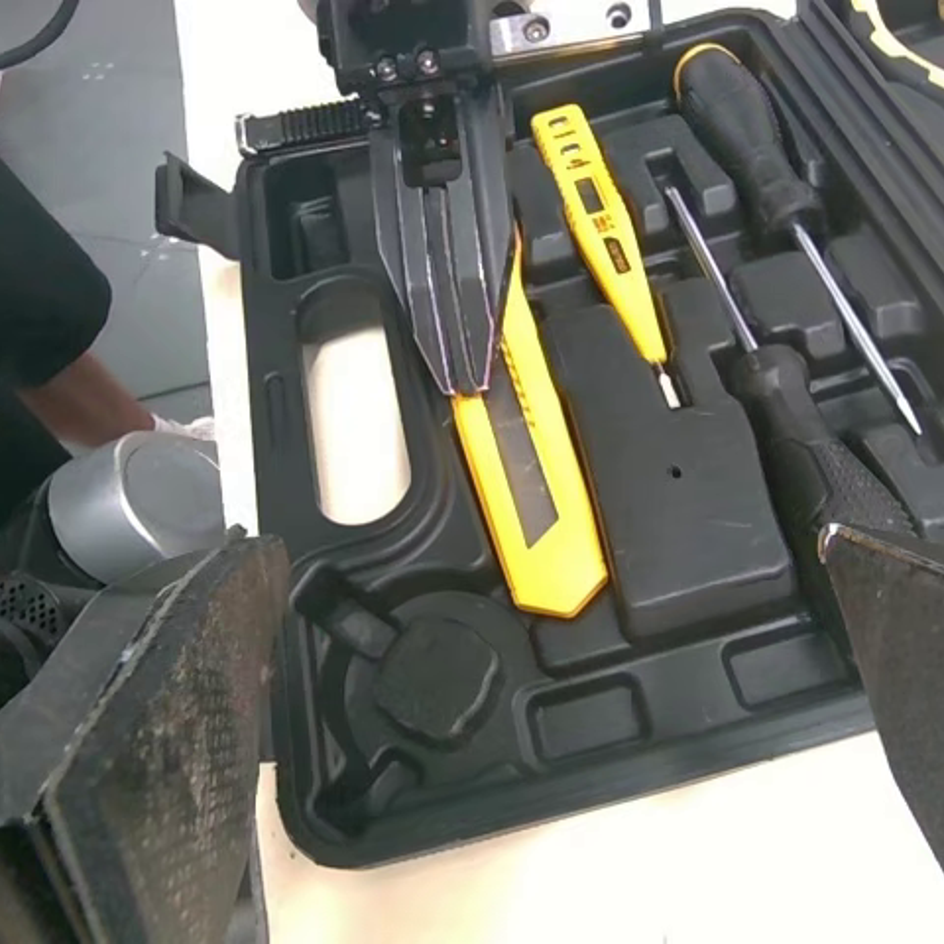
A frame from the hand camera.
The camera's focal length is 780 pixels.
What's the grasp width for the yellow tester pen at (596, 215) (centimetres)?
1.5 cm
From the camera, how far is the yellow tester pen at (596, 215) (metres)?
0.231 m
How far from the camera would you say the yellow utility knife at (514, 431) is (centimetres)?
20.2 cm
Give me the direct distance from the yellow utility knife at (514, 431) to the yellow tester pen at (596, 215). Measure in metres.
0.077 m
